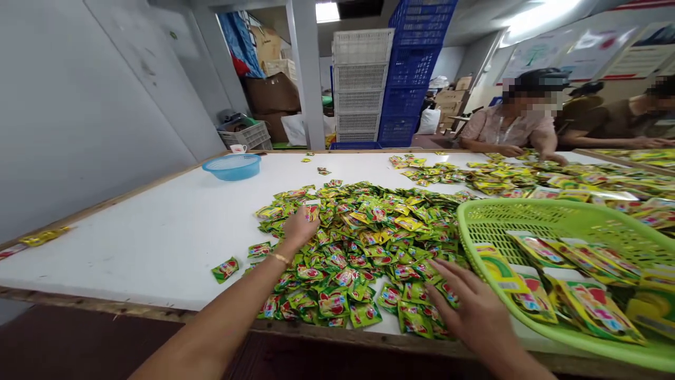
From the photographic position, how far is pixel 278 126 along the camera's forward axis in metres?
2.30

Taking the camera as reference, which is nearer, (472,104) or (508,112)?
(508,112)

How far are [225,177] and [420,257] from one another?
973mm

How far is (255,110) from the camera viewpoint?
7.235ft

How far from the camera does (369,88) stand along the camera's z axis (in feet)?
5.64

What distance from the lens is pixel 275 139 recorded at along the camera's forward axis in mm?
2474

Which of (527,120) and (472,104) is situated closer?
(527,120)

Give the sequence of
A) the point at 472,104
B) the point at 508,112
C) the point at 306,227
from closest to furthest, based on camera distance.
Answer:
the point at 306,227, the point at 508,112, the point at 472,104

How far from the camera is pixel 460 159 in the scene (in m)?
1.00

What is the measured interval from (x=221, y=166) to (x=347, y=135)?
5.896 feet

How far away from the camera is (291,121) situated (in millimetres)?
2115

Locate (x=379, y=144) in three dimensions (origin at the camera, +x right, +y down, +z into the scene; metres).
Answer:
(0.660, -0.855, 2.307)

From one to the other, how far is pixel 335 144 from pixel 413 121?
107.0 centimetres

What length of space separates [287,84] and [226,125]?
99.5cm

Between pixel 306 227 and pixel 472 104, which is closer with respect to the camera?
pixel 306 227

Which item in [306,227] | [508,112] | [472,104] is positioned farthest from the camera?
[472,104]

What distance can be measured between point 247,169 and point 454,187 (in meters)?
1.02

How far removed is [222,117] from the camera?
6.173 feet

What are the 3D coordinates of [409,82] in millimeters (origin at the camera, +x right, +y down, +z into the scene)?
(797, -1485, 1711)

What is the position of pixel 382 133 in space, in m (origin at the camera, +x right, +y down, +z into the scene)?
(0.682, -1.032, 2.236)

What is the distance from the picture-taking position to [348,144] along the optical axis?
7.783 ft

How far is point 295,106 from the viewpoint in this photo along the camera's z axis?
2.13 metres

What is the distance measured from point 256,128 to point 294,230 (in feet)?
6.50
